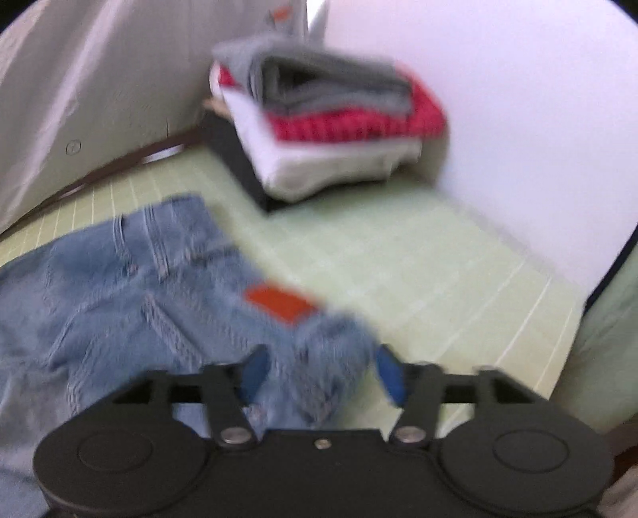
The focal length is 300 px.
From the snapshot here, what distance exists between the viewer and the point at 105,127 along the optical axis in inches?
13.53

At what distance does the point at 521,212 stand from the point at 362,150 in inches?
9.79

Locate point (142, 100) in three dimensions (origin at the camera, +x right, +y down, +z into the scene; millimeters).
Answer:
(-310, -299, 359)

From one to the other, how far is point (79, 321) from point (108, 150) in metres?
0.370

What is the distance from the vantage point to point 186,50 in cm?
34.5

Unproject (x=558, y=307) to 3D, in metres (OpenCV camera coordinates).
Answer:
(0.280, 0.036, 0.275)

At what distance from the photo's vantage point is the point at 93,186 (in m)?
0.407

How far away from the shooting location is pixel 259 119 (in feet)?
0.969

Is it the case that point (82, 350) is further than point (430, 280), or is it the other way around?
point (430, 280)

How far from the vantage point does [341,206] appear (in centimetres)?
37.1

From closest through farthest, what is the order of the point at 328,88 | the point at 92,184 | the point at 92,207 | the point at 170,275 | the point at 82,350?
the point at 82,350, the point at 170,275, the point at 328,88, the point at 92,207, the point at 92,184

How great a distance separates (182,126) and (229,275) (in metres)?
0.397

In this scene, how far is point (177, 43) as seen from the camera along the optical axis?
32.4cm

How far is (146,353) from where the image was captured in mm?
173

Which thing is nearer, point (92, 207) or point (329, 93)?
point (329, 93)

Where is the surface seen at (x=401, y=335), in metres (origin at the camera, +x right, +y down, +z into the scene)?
(0.063, 0.049, 0.240)

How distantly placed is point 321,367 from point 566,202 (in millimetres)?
375

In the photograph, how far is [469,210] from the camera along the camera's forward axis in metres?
0.403

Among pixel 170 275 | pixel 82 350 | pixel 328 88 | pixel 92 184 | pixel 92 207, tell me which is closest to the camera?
pixel 82 350

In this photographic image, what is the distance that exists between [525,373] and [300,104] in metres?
0.354

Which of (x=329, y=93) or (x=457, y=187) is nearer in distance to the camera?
(x=329, y=93)

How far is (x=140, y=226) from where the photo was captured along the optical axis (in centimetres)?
26.4

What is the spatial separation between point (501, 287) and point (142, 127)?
597 mm
